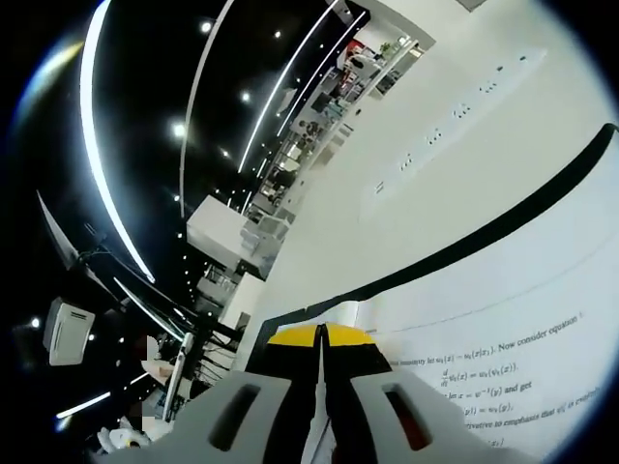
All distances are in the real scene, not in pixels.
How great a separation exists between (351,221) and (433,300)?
0.566 ft

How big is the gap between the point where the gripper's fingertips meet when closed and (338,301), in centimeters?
4.5

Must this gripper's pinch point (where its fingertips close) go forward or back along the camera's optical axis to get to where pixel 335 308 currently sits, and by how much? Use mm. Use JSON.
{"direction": "forward", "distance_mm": 22}

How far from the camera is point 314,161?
2521mm

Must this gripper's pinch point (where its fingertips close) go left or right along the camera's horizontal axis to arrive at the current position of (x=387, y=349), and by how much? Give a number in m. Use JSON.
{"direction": "right", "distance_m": 0.029}

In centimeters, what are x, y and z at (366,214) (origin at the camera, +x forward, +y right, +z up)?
(21.6, 5.3, 2.4)

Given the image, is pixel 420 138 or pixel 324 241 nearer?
pixel 420 138

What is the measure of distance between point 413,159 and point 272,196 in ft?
15.436

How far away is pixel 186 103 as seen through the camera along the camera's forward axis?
6.762 feet

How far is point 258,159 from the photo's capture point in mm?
4939

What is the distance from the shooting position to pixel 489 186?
80 mm

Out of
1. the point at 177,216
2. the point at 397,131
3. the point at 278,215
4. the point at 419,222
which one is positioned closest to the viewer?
the point at 419,222

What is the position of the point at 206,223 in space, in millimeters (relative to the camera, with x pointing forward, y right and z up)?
(4115, -2479, 286)

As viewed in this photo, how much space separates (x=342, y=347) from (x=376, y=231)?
0.382 feet

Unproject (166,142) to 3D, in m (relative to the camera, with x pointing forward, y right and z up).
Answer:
(2.272, -2.314, 1.450)

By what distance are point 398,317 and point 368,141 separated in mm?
398

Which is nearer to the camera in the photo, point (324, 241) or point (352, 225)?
point (352, 225)

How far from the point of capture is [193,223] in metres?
3.998

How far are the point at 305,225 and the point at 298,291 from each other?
24.8 centimetres

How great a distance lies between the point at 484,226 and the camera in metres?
0.075

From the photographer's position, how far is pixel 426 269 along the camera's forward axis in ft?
0.327

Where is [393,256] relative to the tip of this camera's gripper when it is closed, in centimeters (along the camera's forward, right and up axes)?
(1.0, 4.9, 4.8)

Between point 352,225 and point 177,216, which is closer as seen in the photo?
point 352,225

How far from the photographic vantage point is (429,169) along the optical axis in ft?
0.473

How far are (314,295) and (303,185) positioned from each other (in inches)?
94.79

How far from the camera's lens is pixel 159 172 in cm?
253.4

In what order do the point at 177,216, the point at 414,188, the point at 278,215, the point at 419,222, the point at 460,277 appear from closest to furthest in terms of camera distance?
the point at 460,277, the point at 419,222, the point at 414,188, the point at 278,215, the point at 177,216
